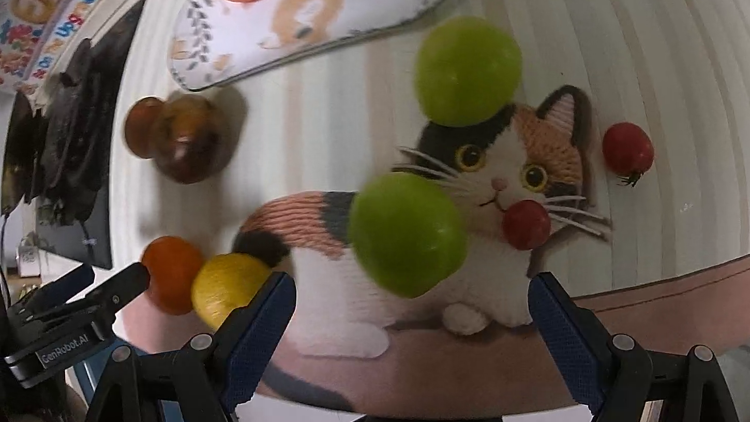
With the green apple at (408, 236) as the goal, is the required motion of the lemon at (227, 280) to the left or to the right in the image?
right
Compared with 0.07 m, is the green apple wider? (yes/no)
No.
